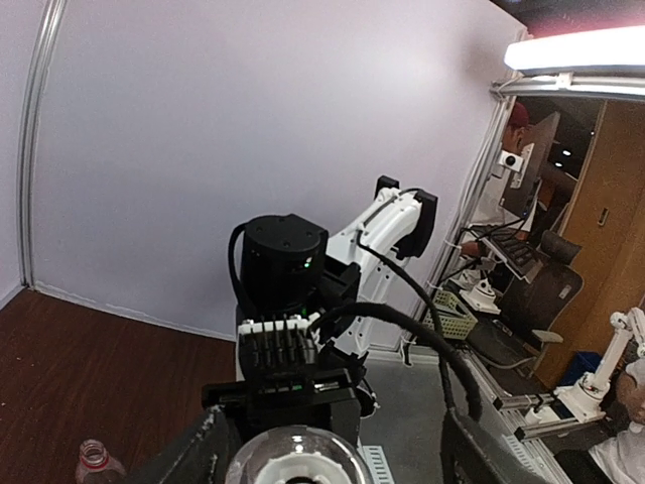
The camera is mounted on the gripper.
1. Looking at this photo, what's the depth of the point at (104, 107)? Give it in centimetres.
~54.9 centimetres
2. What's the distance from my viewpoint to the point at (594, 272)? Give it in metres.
~2.106 metres
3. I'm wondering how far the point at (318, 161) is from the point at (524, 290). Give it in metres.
~1.933 metres
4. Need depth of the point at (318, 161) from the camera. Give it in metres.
~0.678 metres
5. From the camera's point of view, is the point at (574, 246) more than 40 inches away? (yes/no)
Yes
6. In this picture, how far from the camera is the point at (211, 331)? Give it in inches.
~30.6 inches
